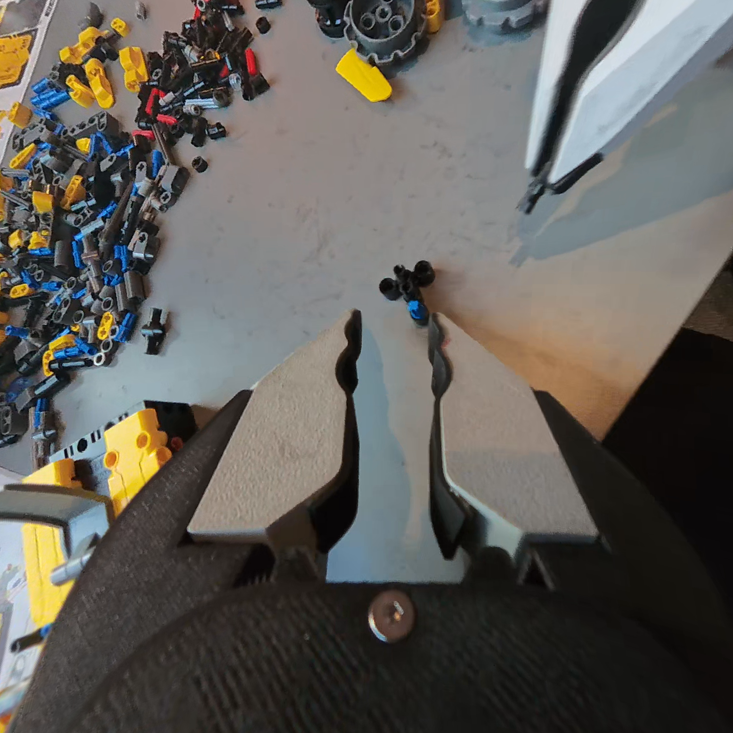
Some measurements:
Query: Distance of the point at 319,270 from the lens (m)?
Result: About 0.178 meters from the camera.
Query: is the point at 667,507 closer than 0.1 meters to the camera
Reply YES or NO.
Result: NO
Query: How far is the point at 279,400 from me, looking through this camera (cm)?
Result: Maybe 9.3 centimeters.
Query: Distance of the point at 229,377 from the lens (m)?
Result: Roughly 0.187 meters from the viewpoint.
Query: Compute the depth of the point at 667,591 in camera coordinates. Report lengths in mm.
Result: 54 millimeters from the camera.
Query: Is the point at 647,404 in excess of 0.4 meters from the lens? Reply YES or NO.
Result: NO
